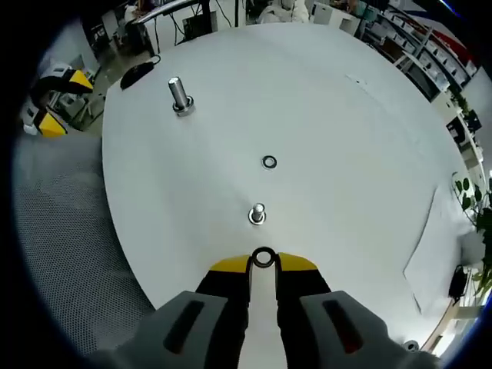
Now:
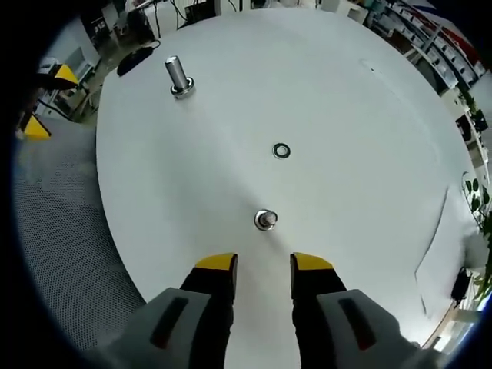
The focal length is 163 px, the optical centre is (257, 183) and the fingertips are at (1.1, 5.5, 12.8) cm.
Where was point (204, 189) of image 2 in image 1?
[203, 194]
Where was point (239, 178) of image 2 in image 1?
[234, 185]
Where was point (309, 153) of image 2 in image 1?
[295, 162]
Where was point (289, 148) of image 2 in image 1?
[276, 160]
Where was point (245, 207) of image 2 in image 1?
[239, 208]
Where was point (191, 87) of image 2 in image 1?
[191, 105]
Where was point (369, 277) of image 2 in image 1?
[357, 275]
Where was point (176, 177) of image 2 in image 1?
[178, 185]
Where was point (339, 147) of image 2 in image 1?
[323, 155]
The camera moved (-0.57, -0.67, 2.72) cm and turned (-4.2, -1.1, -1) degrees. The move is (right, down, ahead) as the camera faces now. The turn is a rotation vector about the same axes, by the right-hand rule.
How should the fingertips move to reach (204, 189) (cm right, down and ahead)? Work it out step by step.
Same point in image 1: (203, 194)
Lens distortion: small
Without the rotation = (203, 194) rotated by (4.2, 1.1, 1) degrees = (206, 181)
Shift in y = 181 − 189 = -8 px, too small to triangulate
Depth ≈ 16.5 cm
Right of the camera ≈ -5.6 cm
Down from the camera ≈ 0.6 cm
From the fingertips = (right, down, depth) − fingertips = (-5.6, 0.6, 16.5) − (1.1, 5.5, 12.8) = (-6.7, -4.9, 3.7) cm
Between the fingers? no
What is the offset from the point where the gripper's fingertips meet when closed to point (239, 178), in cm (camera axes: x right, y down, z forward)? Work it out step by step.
Same point in image 1: (234, 185)
Lens distortion: small
Without the rotation = (234, 185) rotated by (4.2, 1.1, 1) degrees = (237, 173)
Shift in y = 173 − 178 = -5 px, too small to triangulate
Depth ≈ 16.9 cm
Right of the camera = (x − centre x) × depth / focal length = (239 − 257) × 16.9 / 163 = -1.9 cm
Down from the camera = (y − centre y) × depth / focal length = (178 − 183) × 16.9 / 163 = -0.5 cm
From the fingertips = (right, down, depth) − fingertips = (-1.9, -0.5, 16.9) − (1.1, 5.5, 12.8) = (-3.0, -6.0, 4.1) cm
Between the fingers? no
